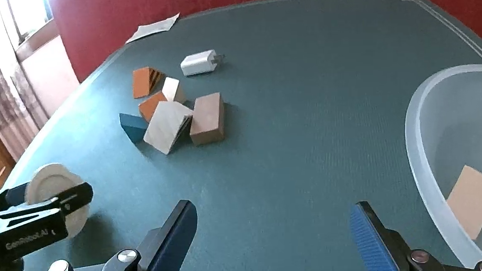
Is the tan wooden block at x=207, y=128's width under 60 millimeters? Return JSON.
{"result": true}

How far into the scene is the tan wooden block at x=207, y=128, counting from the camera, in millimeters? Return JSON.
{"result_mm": 225}

